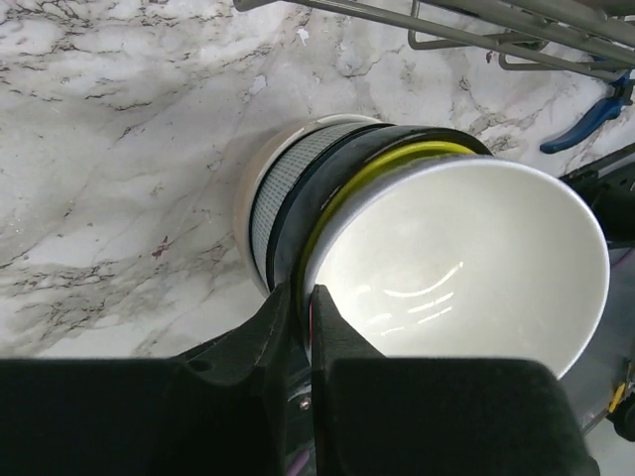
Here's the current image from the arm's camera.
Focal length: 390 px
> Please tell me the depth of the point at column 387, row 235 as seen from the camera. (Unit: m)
0.182 meters
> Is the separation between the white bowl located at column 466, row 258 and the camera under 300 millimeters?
yes
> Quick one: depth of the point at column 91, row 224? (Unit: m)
0.209 meters
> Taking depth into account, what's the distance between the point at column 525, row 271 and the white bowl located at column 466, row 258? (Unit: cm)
2.6 centimeters
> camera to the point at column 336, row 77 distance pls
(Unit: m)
0.253 meters
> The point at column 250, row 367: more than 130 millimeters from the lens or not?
no
